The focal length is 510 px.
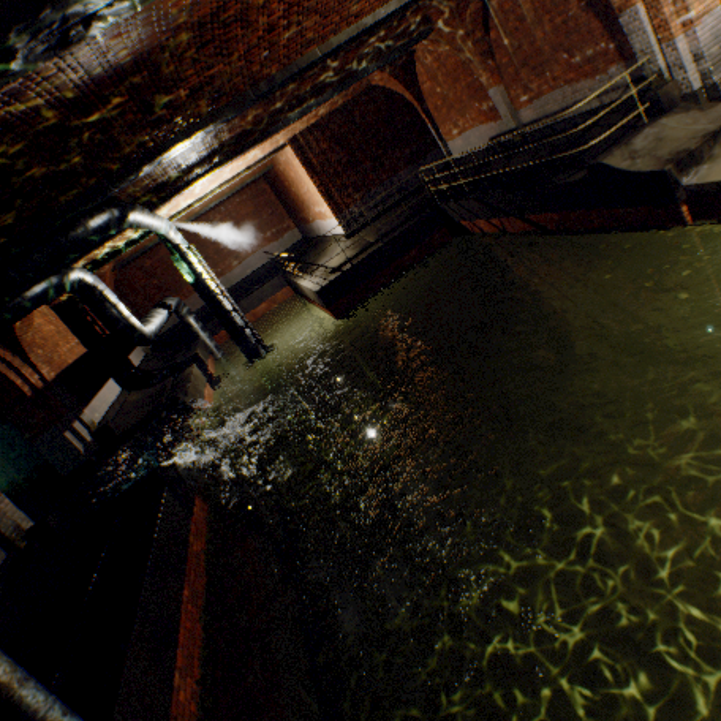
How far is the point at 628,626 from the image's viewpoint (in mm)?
8177

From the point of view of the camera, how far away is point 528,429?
13.2m

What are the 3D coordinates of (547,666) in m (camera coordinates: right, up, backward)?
(2.97, -4.82, -8.38)

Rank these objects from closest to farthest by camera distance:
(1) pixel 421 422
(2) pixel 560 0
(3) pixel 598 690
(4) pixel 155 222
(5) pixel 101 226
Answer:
1. (3) pixel 598 690
2. (5) pixel 101 226
3. (2) pixel 560 0
4. (4) pixel 155 222
5. (1) pixel 421 422

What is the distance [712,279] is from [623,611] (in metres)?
5.84

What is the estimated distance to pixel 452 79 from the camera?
15281 millimetres

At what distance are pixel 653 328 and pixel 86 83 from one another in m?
11.3

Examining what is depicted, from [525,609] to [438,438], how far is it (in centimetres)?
616

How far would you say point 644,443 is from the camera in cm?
1043

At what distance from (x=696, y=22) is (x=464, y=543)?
10923 millimetres

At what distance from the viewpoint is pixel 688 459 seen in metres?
9.53

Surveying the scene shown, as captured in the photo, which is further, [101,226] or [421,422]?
[421,422]

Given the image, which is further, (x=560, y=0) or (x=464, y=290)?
(x=464, y=290)

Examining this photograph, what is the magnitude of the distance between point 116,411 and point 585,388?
1304 cm

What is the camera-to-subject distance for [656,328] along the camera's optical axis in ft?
36.1

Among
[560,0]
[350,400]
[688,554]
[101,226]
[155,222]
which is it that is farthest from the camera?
[350,400]

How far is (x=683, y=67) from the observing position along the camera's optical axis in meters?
8.91

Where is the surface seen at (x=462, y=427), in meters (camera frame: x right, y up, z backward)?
(2.99, -1.91, -15.00)

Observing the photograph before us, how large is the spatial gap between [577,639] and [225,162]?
39.8 feet

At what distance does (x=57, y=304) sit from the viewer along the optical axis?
1587cm

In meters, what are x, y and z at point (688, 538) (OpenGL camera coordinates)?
(5.48, -2.93, -8.64)

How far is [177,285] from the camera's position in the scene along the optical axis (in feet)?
86.7

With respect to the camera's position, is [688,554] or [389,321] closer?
[688,554]
